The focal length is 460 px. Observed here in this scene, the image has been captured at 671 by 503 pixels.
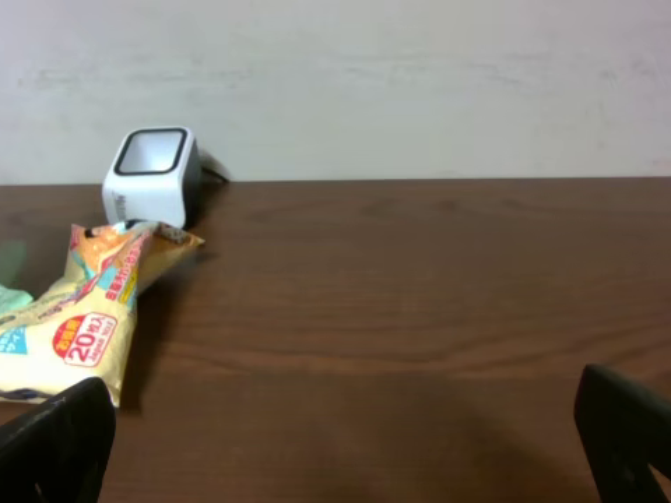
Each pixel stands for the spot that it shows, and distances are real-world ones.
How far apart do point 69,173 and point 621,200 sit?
720 millimetres

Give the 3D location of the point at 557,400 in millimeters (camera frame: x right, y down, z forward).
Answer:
(143, 96, 290)

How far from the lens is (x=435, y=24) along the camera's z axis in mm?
506

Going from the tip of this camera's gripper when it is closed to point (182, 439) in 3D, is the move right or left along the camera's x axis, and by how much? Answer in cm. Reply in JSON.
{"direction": "left", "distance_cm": 9.5}

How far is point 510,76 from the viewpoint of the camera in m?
0.529

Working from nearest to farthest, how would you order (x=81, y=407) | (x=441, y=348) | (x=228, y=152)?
(x=81, y=407) → (x=441, y=348) → (x=228, y=152)

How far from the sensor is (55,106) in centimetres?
58.5

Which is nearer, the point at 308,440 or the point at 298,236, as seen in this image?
the point at 308,440

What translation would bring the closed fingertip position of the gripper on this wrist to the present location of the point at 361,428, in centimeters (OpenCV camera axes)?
(1.6, 7.5, 18.5)

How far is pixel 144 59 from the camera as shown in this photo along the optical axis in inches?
21.52

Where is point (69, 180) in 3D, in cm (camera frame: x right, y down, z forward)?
(-37.8, -10.0, 64.1)

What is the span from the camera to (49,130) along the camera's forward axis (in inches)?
23.74

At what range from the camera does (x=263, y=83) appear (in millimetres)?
553

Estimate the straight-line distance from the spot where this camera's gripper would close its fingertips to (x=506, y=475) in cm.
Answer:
20.2

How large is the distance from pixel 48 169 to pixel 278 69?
364 millimetres

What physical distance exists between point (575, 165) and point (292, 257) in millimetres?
393

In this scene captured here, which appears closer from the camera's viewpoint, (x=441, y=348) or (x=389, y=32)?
(x=441, y=348)

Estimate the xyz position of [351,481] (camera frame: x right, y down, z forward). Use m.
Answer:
(0.009, 0.128, 0.251)

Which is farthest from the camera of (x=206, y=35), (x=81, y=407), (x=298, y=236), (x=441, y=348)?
(x=206, y=35)

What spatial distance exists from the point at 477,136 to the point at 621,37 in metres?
0.183

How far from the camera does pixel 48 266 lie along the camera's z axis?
1.509 ft

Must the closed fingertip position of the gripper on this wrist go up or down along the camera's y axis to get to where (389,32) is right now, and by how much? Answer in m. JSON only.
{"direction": "up", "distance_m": 0.283}

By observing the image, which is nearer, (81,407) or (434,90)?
(81,407)

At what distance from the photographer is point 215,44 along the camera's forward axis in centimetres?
53.2

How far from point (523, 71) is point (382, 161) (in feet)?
0.641

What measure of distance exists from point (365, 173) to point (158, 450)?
0.427m

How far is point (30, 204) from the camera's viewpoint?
1.928ft
